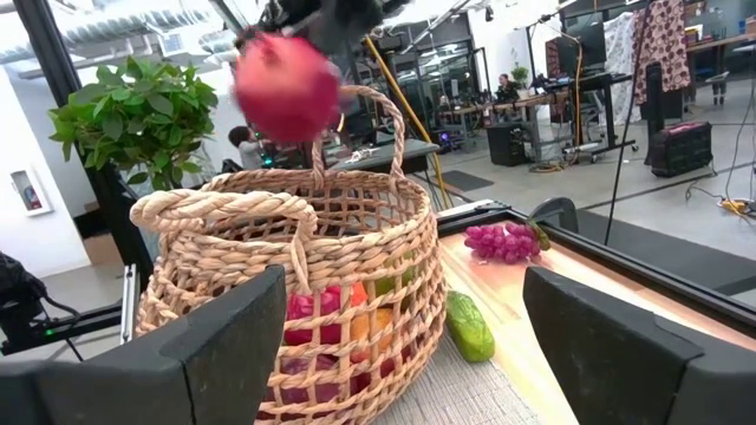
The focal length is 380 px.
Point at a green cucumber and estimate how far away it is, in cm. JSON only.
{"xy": [471, 325], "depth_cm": 40.3}
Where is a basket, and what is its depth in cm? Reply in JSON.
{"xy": [354, 301], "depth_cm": 26.6}
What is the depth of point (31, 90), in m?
3.96
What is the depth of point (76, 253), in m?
4.35
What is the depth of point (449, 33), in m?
5.02
